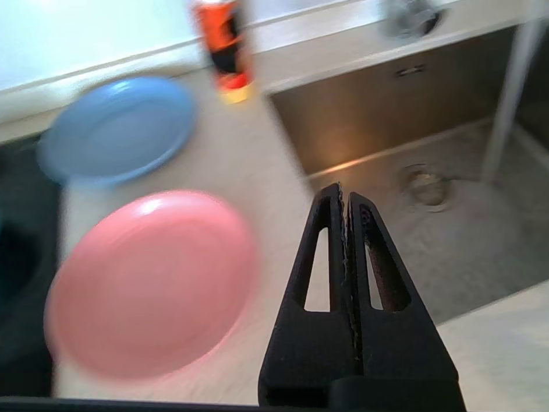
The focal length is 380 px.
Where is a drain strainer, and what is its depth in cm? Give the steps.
Pixel: (425, 185)
Opposite edges: (403, 174), (449, 201)
Apparent size = sqrt((449 - 403)^2 + (201 - 174)^2) = 53 px
Real size ≈ 9.9 cm
Distance = focal length * real size / apparent size = 380 * 9.9 / 53 = 71.0 cm
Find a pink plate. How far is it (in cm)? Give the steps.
Pixel: (153, 283)
Opposite edges: (111, 377), (195, 192)
Apparent size = sqrt((195 - 111)^2 + (377 - 192)^2) = 203 px
Real size ≈ 19.8 cm
Distance = focal length * real size / apparent size = 380 * 19.8 / 203 = 37.1 cm
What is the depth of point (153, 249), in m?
0.42
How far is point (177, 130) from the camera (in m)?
0.52
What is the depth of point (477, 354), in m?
0.33
